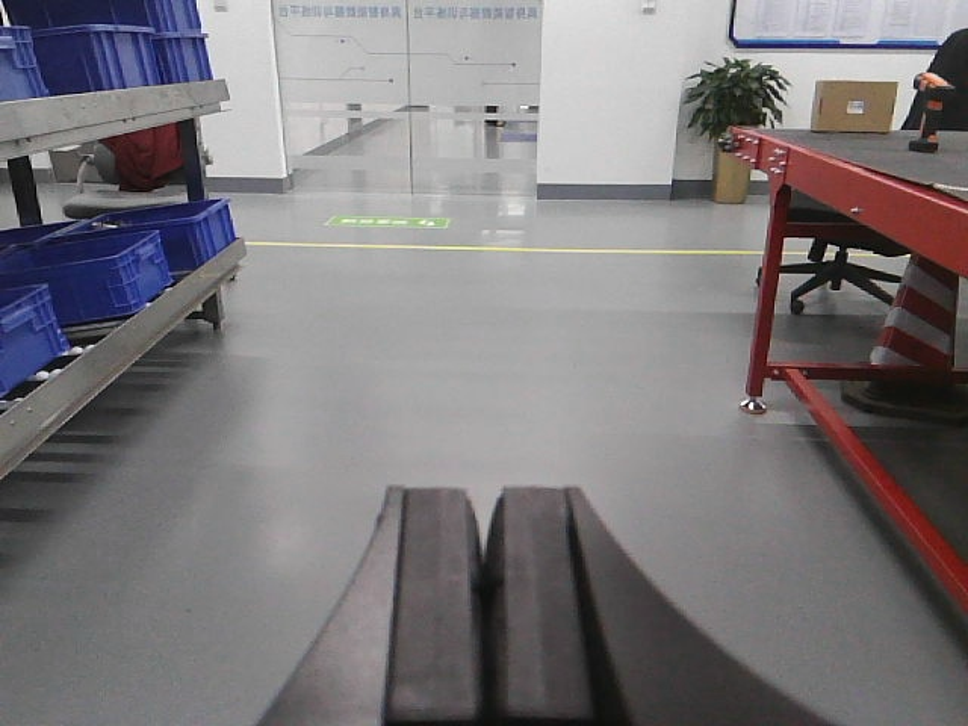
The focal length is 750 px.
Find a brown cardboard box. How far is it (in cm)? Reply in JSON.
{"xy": [844, 105], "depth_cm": 235.1}
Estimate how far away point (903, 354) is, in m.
2.231
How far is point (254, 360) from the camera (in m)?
2.599
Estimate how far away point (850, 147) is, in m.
1.999
